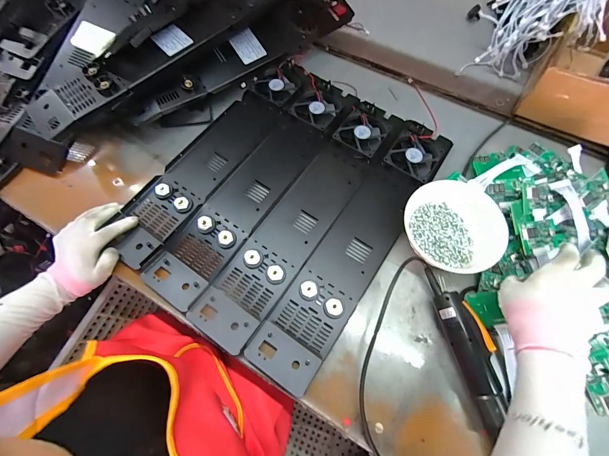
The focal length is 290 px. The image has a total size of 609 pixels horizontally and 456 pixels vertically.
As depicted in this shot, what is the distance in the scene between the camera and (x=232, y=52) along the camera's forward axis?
1.912 ft

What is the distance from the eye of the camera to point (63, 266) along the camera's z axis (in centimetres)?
45.1

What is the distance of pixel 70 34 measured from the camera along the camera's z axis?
0.556 m

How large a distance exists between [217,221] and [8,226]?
912mm

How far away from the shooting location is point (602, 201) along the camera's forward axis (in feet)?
1.488

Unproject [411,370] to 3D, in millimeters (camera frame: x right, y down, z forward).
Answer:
(147, 195, 402)

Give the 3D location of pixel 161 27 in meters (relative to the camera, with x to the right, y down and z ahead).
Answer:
(-0.253, -0.355, 0.521)

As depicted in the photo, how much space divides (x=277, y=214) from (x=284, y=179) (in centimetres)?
6.9

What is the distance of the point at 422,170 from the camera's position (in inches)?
19.81

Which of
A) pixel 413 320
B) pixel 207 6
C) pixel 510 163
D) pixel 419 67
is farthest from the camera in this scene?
pixel 419 67

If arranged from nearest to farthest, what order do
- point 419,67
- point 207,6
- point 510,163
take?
point 510,163
point 207,6
point 419,67

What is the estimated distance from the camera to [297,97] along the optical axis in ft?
1.843

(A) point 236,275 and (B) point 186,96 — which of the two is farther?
(B) point 186,96

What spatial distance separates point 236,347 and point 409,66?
0.645m

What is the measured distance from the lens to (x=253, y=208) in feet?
1.609

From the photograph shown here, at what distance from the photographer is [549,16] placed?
547 mm

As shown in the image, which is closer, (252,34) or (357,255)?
(357,255)

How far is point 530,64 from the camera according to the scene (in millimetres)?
626

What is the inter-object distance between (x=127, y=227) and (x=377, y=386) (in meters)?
0.441

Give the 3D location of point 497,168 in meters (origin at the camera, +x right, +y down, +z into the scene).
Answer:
(0.315, -0.097, 0.480)

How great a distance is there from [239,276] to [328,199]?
0.632 ft

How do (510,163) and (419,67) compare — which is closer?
(510,163)

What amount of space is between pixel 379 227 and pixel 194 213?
12.06 inches
